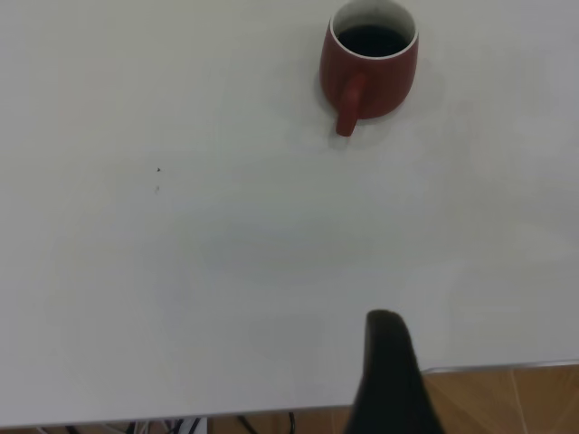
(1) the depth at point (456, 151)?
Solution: roughly 0.547 m
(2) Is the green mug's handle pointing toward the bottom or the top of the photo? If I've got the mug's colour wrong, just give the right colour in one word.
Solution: Red
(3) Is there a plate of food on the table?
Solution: No, there is no plate of food on the table.
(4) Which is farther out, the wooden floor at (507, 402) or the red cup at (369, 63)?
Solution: the wooden floor
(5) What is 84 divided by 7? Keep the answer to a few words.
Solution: It is 12
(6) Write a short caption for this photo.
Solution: A mug on a white table
